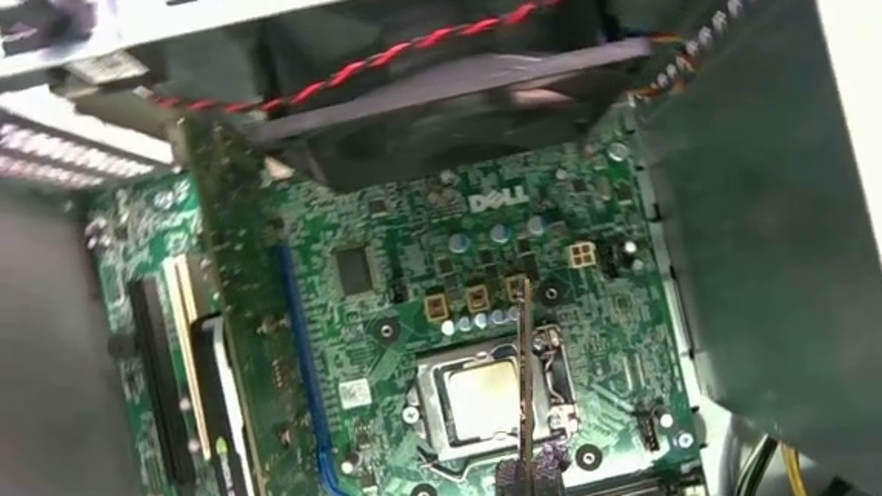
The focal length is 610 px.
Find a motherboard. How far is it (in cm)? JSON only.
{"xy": [354, 316], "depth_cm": 27.2}
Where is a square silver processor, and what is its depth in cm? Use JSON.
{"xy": [467, 384], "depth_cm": 26.6}
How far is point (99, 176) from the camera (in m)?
0.248
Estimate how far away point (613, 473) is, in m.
0.272
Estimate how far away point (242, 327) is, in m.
0.210
